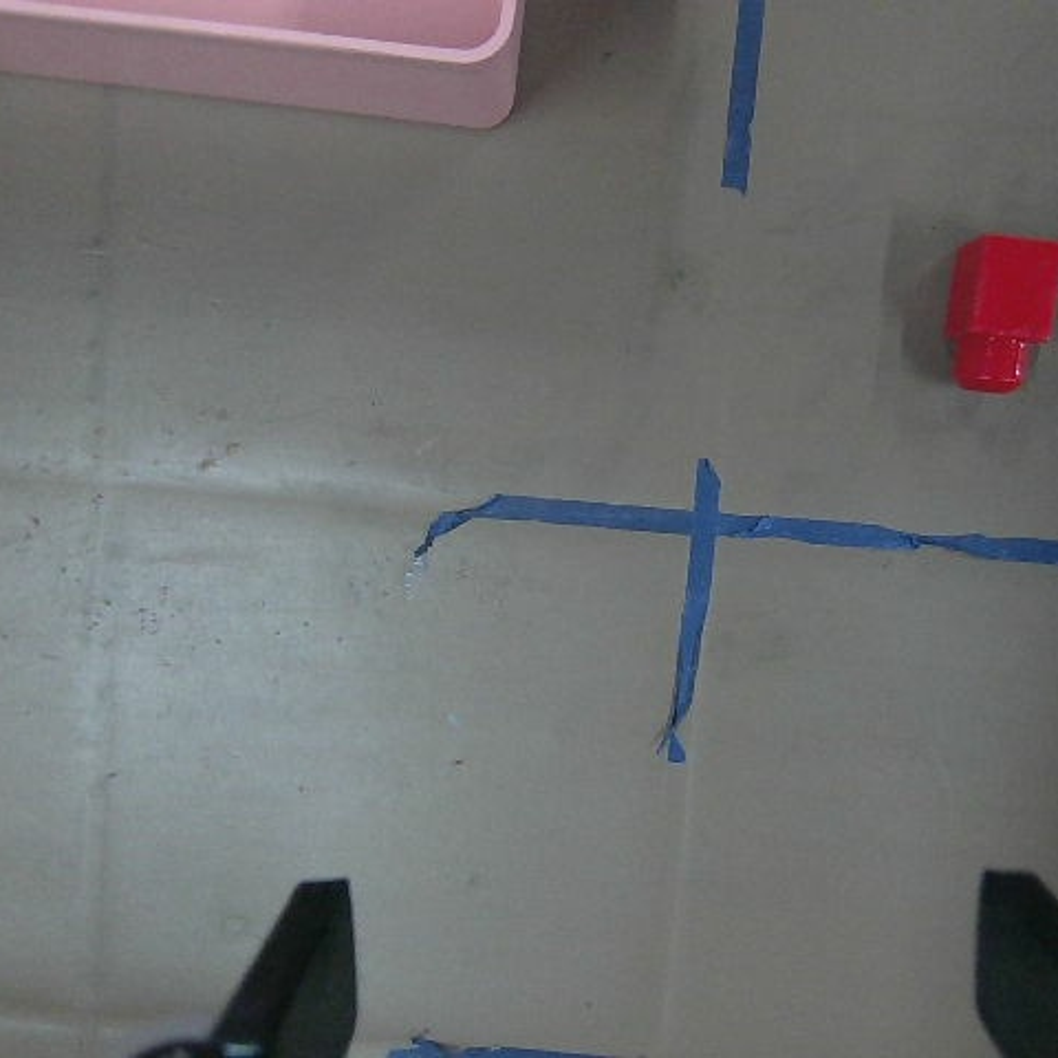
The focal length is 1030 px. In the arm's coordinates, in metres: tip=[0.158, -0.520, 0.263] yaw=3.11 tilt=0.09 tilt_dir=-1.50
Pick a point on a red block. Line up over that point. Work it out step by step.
Red block: at (1008, 276)
Spot straight below the gripper: (621, 651)
Error right in the image ≈ 0.147 m
Error up in the image ≈ 0.144 m
Image right, in the arm's axes = (cos(yaw), sin(yaw)) = (cos(3.11), sin(3.11)) = (-1.000, 0.032)
Image up, in the arm's axes = (-sin(yaw), cos(yaw)) = (-0.032, -1.000)
Move = error right · image right + error up · image up = 0.147 · (-1.000, 0.032) + 0.144 · (-0.032, -1.000) = (-0.152, -0.139) m
Goal = tip + move = (0.158, -0.520) + (-0.152, -0.139) = (0.006, -0.659) m
Distance to move = √((-0.152)² + (-0.139)²) = 0.206 m
Lined up before the move (within 0.02 m)? 0.206 ≥ 0.02, so no
